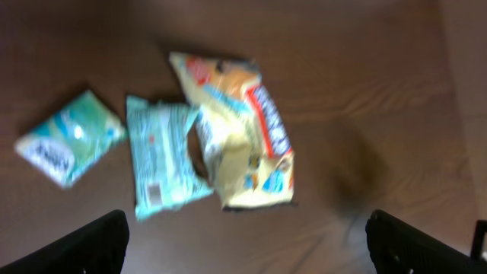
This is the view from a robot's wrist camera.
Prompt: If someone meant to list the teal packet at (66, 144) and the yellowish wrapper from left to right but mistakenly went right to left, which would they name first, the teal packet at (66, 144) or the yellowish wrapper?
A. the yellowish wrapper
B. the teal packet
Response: A.

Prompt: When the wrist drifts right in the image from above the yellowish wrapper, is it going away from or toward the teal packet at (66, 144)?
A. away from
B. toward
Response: A.

